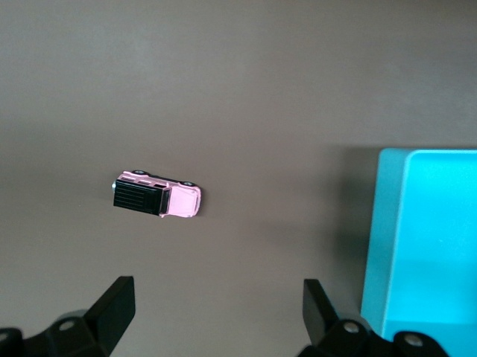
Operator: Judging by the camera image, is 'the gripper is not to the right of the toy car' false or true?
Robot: false
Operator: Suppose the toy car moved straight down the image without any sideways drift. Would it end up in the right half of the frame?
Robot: no
